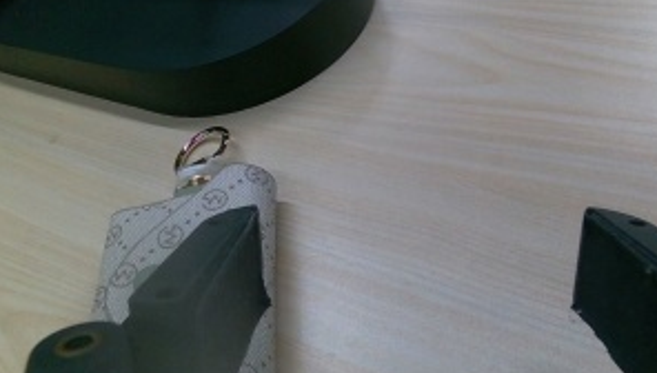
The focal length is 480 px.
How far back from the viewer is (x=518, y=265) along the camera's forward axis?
151mm

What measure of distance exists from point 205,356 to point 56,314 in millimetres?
151

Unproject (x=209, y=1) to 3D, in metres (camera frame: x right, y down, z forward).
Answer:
(-0.069, -0.109, 0.296)

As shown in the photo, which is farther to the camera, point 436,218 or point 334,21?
point 334,21

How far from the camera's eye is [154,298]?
0.069 metres

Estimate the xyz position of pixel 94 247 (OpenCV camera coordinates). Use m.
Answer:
(-0.096, 0.025, 0.208)

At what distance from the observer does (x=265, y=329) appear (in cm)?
14.0

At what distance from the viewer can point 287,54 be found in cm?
21.8

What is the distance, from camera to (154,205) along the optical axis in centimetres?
18.2

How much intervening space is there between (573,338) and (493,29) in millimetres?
145

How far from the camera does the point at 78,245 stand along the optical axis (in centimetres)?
21.1

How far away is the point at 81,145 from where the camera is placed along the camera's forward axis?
252 mm

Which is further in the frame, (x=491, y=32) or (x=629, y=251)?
(x=491, y=32)

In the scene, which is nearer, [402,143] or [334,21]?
[402,143]

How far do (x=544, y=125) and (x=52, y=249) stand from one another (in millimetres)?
208

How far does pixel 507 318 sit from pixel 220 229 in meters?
0.096

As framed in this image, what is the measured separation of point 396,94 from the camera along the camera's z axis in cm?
21.1

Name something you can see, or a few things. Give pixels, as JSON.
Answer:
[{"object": "ring", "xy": [203, 145]}, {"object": "pouch", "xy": [174, 240]}]
